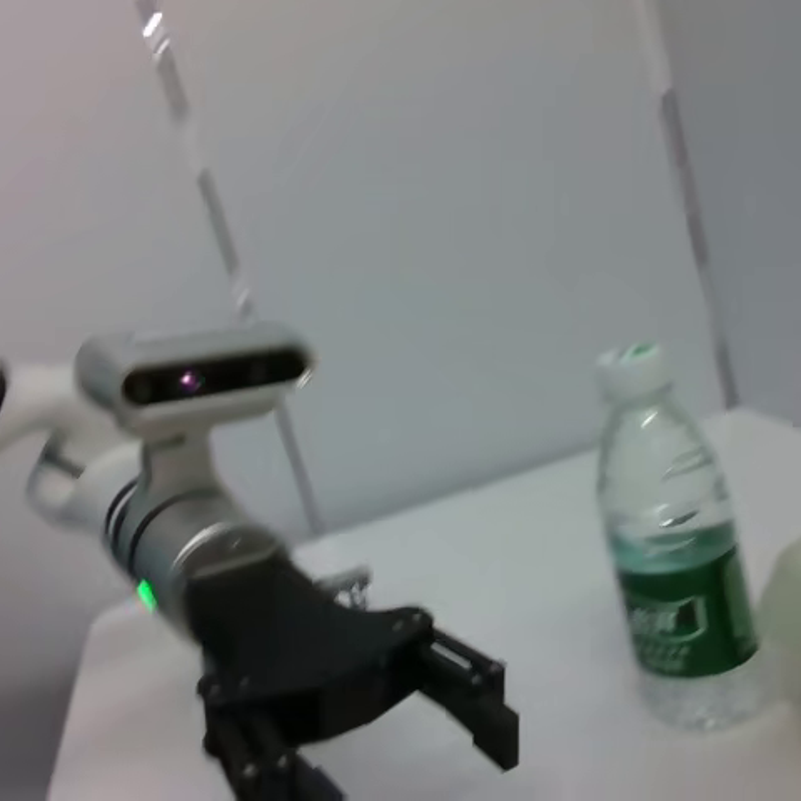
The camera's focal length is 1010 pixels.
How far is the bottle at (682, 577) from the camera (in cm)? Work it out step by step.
Physical span: about 18.1 cm
Endpoints: (627, 349), (718, 727)
Span in pixels = sqrt((718 - 627)^2 + (727 - 349)^2) = 389 px
Depth = focal length * physical span / span in pixels = 1010 * 18.1 / 389 = 47.0 cm
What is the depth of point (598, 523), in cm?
75.4
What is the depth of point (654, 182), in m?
0.899
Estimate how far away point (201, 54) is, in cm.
79.0
